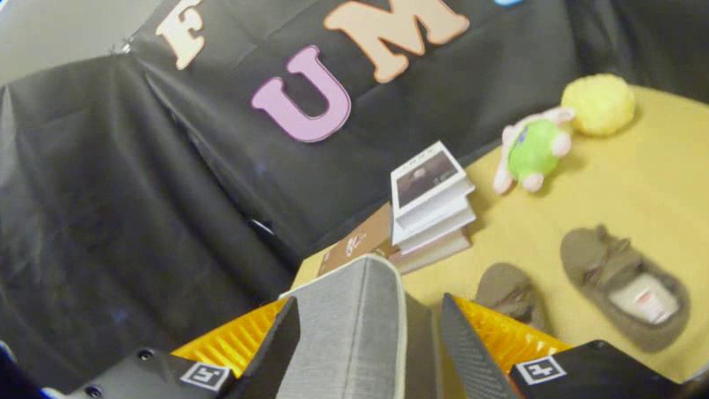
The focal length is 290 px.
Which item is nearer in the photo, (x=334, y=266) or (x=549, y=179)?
(x=549, y=179)

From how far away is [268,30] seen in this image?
0.821 metres

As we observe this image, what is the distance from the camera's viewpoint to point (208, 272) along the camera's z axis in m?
0.840

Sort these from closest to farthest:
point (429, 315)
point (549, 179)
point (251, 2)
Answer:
point (429, 315) → point (549, 179) → point (251, 2)

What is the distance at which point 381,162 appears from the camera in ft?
3.268

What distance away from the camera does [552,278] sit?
12.80 inches

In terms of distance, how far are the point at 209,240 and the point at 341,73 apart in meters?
0.787

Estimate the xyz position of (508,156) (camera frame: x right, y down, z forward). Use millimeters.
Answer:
(306, -97, 520)

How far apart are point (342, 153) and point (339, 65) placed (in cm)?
34.8

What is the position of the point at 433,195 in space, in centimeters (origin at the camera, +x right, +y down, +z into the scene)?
(15.2, -0.9, 54.7)

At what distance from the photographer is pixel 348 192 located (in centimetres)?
106.2

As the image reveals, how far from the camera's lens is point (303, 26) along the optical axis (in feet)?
2.614

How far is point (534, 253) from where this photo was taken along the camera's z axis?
388mm

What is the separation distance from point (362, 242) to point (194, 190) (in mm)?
671

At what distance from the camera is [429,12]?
693mm

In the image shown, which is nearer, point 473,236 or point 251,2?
point 473,236

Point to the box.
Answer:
(353,342)

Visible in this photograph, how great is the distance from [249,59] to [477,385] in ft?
3.663
